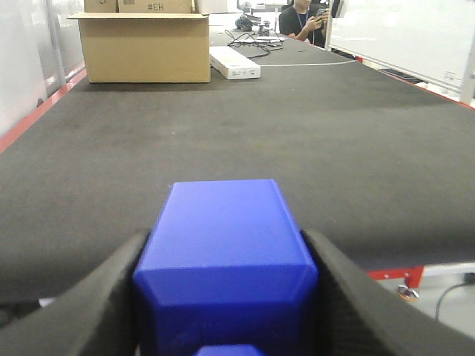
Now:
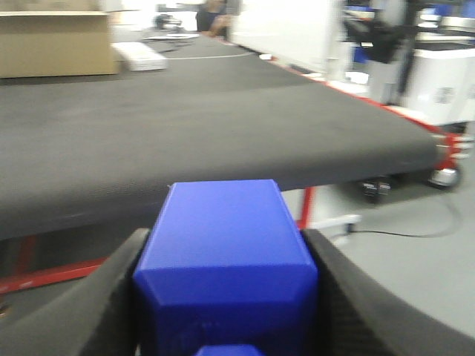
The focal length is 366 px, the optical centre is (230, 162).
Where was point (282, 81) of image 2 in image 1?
[406, 99]
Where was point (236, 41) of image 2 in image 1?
[335, 46]
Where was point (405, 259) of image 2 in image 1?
out of view
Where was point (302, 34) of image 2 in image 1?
[430, 42]
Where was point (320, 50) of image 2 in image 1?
[456, 63]
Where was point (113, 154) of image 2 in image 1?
hidden
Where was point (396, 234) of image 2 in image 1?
out of view
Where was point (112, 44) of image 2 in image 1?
[209, 50]
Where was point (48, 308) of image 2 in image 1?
on the gripper
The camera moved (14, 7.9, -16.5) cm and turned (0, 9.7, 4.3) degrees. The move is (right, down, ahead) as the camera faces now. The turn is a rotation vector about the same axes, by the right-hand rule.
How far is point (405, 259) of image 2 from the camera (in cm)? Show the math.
Same point in image 1: out of view, so can't triangulate
Depth by eye: about 169.9 cm
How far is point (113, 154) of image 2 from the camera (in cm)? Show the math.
Same point in image 1: hidden, so can't triangulate
Depth by eye: about 81.2 cm
